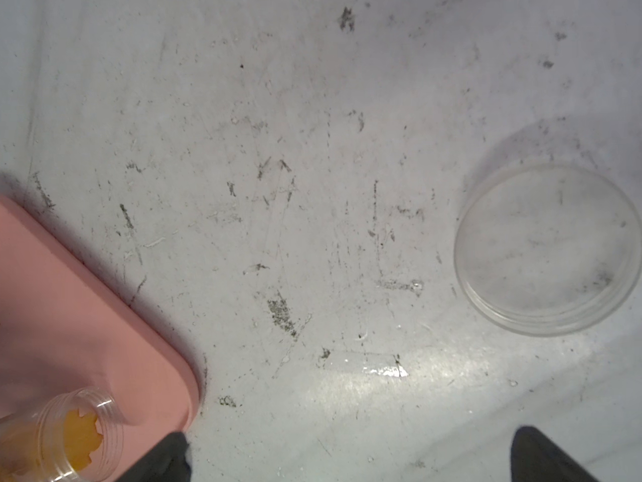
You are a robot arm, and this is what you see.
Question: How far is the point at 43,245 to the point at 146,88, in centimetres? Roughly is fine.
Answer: 13

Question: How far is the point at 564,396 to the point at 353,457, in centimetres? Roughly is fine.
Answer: 12

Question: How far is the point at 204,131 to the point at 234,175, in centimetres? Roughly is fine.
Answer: 3

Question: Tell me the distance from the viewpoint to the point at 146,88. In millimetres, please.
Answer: 196

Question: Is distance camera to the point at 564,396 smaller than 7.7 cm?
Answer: No.

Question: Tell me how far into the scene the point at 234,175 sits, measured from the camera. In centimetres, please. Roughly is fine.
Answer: 19

